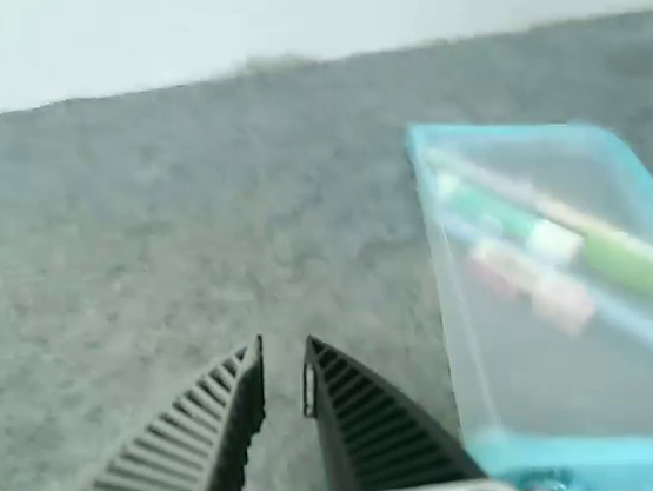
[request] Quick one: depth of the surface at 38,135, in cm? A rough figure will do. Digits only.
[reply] 34
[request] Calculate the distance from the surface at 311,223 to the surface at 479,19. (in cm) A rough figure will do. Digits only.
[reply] 27
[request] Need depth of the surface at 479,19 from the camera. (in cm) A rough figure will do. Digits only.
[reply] 43
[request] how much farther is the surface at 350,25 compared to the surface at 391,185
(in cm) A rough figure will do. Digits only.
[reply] 14
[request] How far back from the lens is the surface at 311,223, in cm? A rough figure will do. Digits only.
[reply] 27
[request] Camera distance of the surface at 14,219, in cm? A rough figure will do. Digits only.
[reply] 29
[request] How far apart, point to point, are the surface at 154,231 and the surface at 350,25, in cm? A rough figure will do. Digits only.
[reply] 24
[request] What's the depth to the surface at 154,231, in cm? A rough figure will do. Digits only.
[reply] 27
